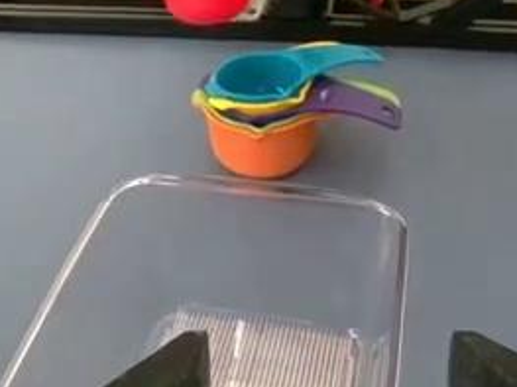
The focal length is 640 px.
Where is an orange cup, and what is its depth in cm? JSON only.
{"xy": [260, 154], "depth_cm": 44.5}
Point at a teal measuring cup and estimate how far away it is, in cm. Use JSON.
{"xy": [264, 75], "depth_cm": 45.4}
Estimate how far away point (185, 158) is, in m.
0.497
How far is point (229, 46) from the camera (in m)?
0.602
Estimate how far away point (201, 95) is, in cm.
44.5
